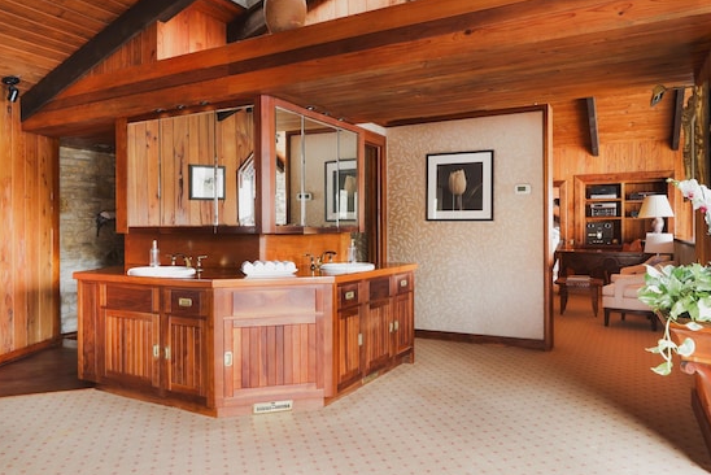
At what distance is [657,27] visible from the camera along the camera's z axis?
2564 millimetres

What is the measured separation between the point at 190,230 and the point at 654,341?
4.57 m

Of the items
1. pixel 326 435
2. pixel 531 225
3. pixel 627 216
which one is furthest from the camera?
pixel 627 216

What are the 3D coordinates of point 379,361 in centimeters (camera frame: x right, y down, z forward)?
(19, 95, 401)

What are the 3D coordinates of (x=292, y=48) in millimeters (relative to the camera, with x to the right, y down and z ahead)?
(-417, -1252, 3406)

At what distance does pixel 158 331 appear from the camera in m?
3.49

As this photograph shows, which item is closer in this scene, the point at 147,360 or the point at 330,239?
the point at 147,360

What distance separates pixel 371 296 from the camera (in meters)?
3.89

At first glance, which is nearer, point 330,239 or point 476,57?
point 476,57

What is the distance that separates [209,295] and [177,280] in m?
0.28

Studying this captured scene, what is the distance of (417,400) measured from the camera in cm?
357

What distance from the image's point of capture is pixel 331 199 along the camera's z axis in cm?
446

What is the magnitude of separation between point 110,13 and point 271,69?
1.53 m

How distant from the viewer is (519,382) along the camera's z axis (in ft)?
13.0

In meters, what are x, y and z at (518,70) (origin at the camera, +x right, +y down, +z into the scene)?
(1.05, -1.08, 3.31)

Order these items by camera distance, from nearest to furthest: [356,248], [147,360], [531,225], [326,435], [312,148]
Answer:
[326,435], [147,360], [312,148], [531,225], [356,248]

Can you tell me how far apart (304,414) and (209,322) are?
0.84m

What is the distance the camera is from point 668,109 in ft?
24.7

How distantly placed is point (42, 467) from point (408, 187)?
13.6 feet

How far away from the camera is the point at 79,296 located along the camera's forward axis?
3.88m

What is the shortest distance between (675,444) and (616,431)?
29cm

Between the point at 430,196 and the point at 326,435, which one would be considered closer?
the point at 326,435

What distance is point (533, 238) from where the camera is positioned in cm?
505
